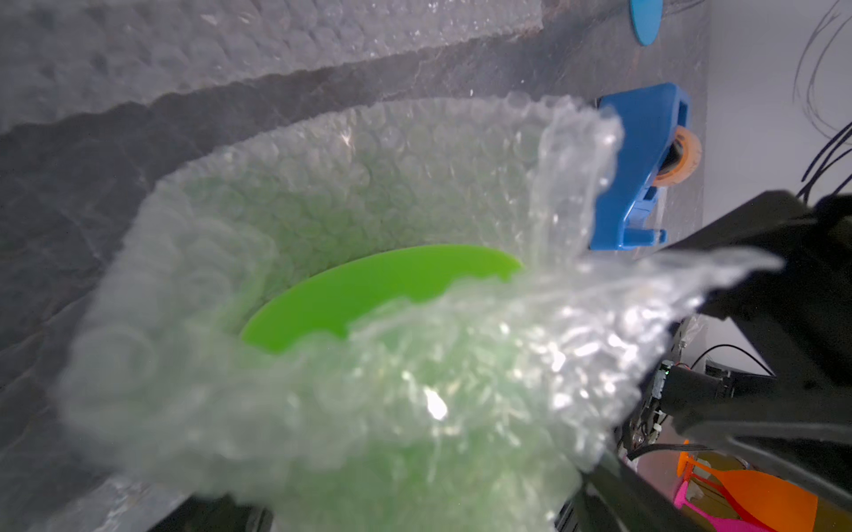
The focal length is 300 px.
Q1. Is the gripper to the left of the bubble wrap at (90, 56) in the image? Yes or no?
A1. No.

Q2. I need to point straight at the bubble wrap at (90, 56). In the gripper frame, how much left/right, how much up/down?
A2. Left 3.2 inches and up 3.9 inches.

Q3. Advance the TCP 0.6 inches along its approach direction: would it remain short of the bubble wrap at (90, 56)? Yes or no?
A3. Yes.

